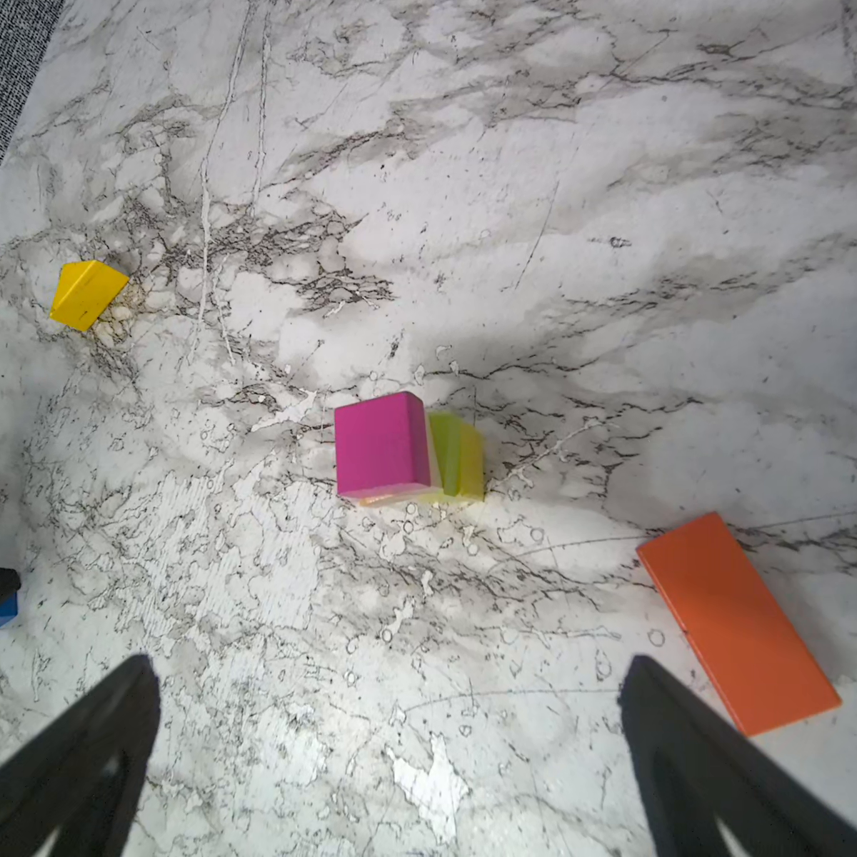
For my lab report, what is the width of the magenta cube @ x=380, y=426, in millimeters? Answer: 32 millimeters
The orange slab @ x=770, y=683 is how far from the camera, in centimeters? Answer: Roughly 15.0 centimeters from the viewpoint.
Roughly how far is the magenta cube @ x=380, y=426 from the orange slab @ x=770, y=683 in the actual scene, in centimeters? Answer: I'd say 14.4 centimeters.
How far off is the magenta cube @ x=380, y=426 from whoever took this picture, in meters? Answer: I'd estimate 0.162 meters.
